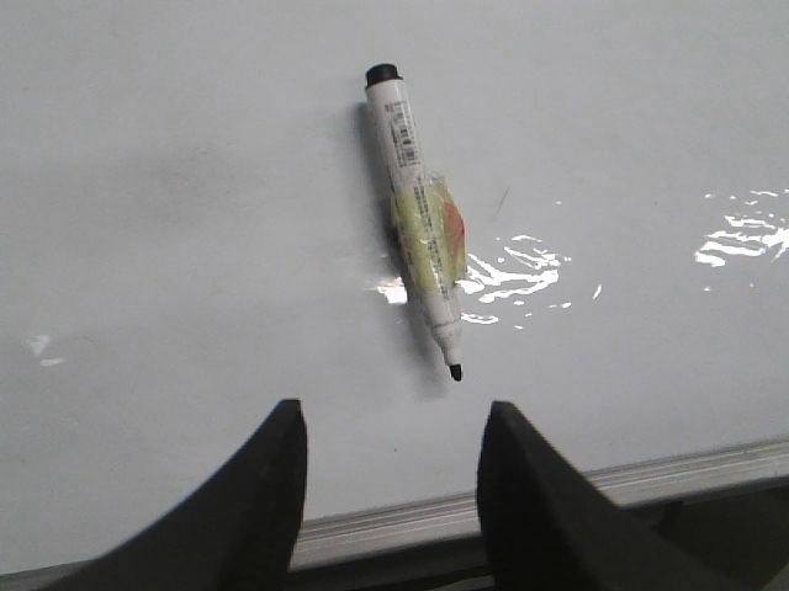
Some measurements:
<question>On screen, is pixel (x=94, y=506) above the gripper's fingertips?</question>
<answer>no</answer>
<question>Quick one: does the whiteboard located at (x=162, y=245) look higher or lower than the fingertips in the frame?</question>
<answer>higher</answer>
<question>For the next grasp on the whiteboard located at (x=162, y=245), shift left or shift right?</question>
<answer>left</answer>
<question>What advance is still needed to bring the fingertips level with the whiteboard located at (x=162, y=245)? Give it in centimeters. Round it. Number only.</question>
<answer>14</answer>
